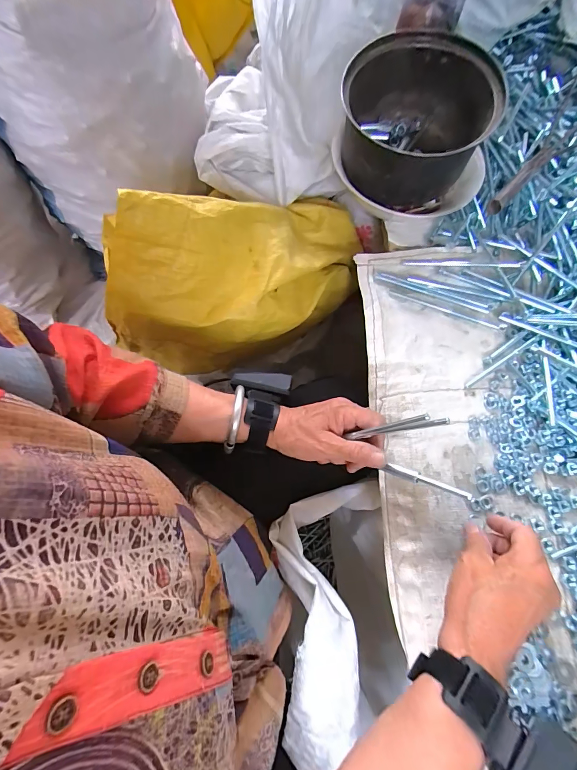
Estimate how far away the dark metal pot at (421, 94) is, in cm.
41.6
